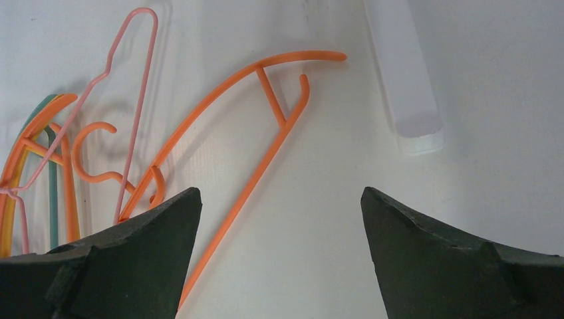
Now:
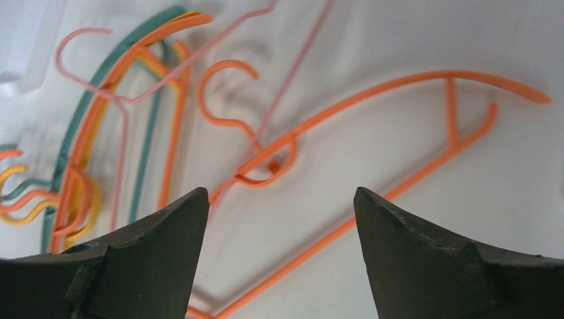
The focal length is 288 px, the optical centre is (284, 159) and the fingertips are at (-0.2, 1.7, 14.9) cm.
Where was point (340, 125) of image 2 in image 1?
[194, 144]
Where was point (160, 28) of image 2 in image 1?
[35, 118]
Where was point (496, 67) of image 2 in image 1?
[298, 44]
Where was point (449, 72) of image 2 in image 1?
[257, 64]
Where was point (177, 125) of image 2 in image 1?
[68, 194]
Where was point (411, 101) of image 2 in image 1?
[246, 100]
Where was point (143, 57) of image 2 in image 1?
[32, 148]
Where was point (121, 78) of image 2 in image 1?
[20, 172]
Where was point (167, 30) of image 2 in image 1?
[42, 118]
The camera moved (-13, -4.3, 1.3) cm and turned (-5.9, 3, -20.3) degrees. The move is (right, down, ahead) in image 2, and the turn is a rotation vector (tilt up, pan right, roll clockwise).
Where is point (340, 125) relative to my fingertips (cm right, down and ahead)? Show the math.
In image 1: (194, 144)
Lens distortion: small
Corrected for the turn = (194, 144) rotated by (5.9, -3, 20.3) degrees = (192, 80)
Parallax in x = 192 − 340 = -148 px
Pixels from centre = 192 − 284 = -92 px
Depth = (focal length × move right − pixels from centre × move ahead) ÷ parallax = (288 × (-13) − (-92) × 1.3) ÷ (-148) = (-3744 − (-119.6)) ÷ (-148) = -3624.4 ÷ (-148) = 24.5 cm
Right of the camera = (x − centre x) × depth ÷ focal length = (340 − 284) × 24.5 ÷ 288 = 4.8 cm
Down from the camera = (y − centre y) × depth ÷ focal length = (125 − 159) × 24.5 ÷ 288 = -2.9 cm
Offset = (right, down, depth) − fingertips = (4.8, -2.9, 24.5) − (-0.2, 1.7, 14.9) = (5.0, -4.6, 9.6) cm
Would the fingertips close on that exact spot? no
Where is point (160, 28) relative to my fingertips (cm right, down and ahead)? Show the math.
In image 1: (35, 118)
Lens distortion: small
Corrected for the turn = (35, 118) rotated by (5.9, -3, 20.3) degrees = (36, -10)
Parallax in x = 36 − 160 = -124 px
Pixels from centre = 36 − 284 = -248 px
Depth = (focal length × move right − pixels from centre × move ahead) ÷ parallax = (288 × (-13) − (-248) × 1.3) ÷ (-124) = (-3744 − (-322.4)) ÷ (-124) = -3421.6 ÷ (-124) = 27.6 cm
Right of the camera ≈ -12.0 cm
Down from the camera ≈ -12.7 cm
Offset = (right, down, depth) − fingertips = (-12.0, -12.7, 27.6) − (-0.2, 1.7, 14.9) = (-11.8, -14.4, 12.7) cm
Would the fingertips close on that exact spot? no
